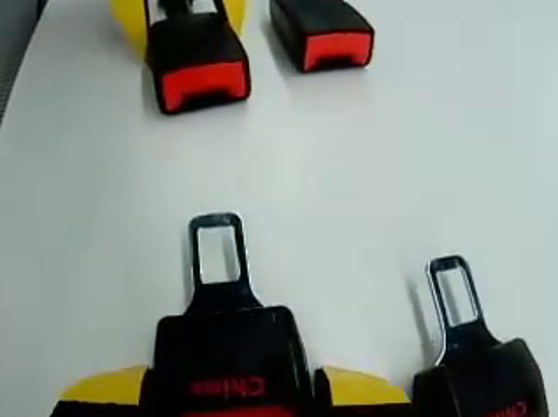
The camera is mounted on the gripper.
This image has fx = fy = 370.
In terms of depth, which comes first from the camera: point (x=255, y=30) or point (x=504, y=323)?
That's point (x=504, y=323).

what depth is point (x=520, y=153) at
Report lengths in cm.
Point (x=520, y=153) sits about 21.0 centimeters away.

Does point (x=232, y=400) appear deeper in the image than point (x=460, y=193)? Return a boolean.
false

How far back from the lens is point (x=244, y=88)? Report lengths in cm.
That's 19.3 centimeters.

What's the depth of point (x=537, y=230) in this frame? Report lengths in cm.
Looks like 17.8 centimeters.

